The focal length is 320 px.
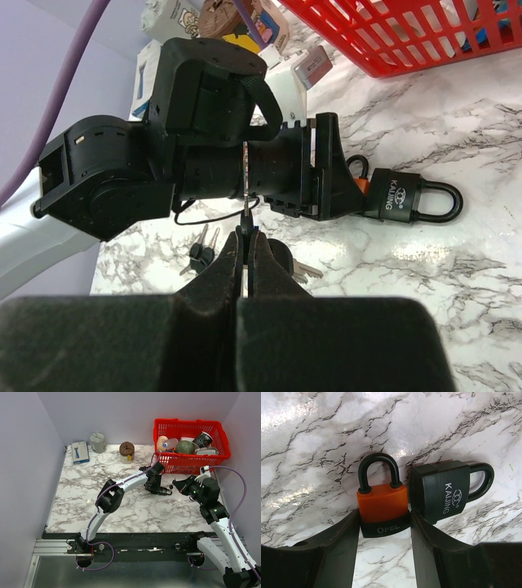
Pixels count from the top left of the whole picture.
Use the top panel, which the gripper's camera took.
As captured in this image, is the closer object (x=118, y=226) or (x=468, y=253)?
(x=118, y=226)

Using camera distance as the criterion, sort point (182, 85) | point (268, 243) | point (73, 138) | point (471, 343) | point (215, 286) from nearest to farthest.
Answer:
point (215, 286), point (268, 243), point (182, 85), point (73, 138), point (471, 343)

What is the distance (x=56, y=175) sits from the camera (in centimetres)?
22.4

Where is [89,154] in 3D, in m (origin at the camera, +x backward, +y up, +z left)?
(-0.214, 0.029, 0.117)

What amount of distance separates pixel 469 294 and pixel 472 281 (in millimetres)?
12

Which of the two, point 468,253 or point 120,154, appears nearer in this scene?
point 120,154

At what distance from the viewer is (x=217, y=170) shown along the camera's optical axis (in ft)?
0.839

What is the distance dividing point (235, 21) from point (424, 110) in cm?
29.1

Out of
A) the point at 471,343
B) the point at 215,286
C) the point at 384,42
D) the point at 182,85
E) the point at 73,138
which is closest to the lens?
the point at 215,286

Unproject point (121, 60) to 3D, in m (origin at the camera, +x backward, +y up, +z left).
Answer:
(-0.895, 0.388, 0.401)

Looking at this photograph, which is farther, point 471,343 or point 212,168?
point 471,343

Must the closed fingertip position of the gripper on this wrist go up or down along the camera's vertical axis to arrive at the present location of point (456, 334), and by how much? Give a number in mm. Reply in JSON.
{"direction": "down", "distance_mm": 104}

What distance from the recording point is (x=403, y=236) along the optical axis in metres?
0.338

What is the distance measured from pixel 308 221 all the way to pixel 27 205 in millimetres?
301

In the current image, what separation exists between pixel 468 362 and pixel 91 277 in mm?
810

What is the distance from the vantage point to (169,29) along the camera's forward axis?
0.643 meters

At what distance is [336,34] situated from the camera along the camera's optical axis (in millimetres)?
320

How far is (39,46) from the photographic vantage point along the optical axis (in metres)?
0.745

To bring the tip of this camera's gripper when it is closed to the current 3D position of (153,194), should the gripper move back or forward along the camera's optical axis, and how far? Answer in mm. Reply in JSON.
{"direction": "forward", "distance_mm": 75}

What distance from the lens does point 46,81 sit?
754 millimetres

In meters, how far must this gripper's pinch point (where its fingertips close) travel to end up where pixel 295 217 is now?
0.169

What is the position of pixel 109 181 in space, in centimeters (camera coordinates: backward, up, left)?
(-20.8, 1.1, 10.1)

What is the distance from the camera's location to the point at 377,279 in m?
0.344

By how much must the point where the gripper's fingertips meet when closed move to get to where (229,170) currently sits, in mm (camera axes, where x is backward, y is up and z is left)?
(-112, 42, 22)

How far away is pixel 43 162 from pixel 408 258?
0.337 m

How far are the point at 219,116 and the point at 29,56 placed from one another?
0.768 meters

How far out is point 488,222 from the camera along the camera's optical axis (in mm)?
293
